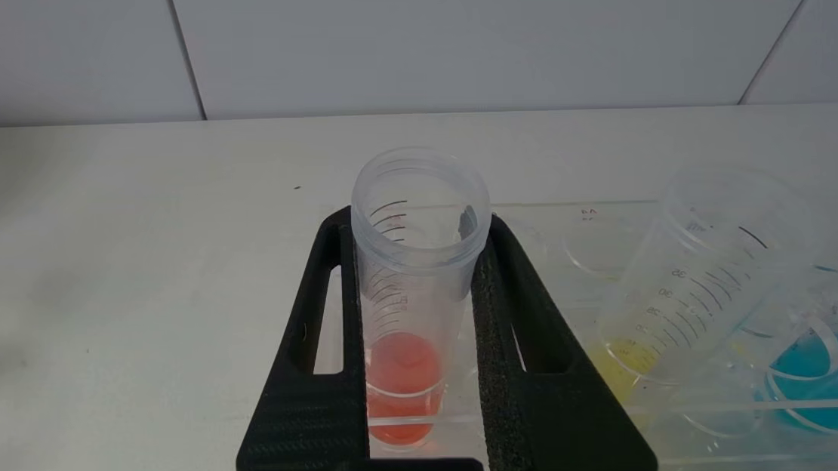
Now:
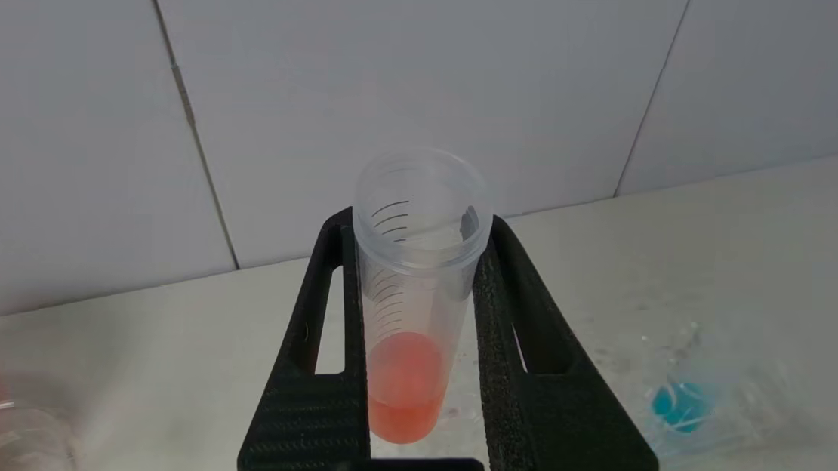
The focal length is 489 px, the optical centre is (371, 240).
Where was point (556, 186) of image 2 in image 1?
[647, 71]
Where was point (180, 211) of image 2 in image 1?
[123, 13]
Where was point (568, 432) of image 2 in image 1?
on the gripper
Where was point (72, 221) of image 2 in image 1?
out of view
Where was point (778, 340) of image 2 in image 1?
out of view
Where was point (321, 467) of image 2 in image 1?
on the gripper
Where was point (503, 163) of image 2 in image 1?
[577, 16]
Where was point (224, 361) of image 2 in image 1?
[146, 215]
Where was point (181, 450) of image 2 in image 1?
[50, 306]
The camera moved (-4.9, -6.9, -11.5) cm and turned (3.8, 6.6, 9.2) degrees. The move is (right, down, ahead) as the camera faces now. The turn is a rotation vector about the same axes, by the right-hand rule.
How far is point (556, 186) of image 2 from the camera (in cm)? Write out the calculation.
Same point in image 1: (647, 71)
Lens distortion: small
With the camera's turn undone = (647, 71) rotated by (-3.8, -6.6, -9.2) degrees = (547, 80)
Parallax in y = 80 - 186 = -106 px
Pixels from centre = 80 - 240 = -160 px
Depth = (focal length · move down - pixels from centre · move ahead) / parallax = (489 · (-6.9) - (-160) · (-11.5)) / (-106) = (-3374.1 - 1840) / (-106) = -5214.1 / (-106) = 49.2 cm
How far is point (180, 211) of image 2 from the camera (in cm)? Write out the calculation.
Same point in image 1: (123, 13)
Lens distortion: small
With the camera's turn undone = (123, 13) rotated by (-3.8, -6.6, -9.2) degrees = (22, 85)
Parallax in x = 22 - 180 = -158 px
Pixels from centre = 22 - 371 = -349 px
Depth = (focal length · move right - pixels from centre · move ahead) / parallax = (489 · (-4.9) - (-349) · (-11.5)) / (-158) = (-2396.1 - 4013.5) / (-158) = -6409.6 / (-158) = 40.6 cm
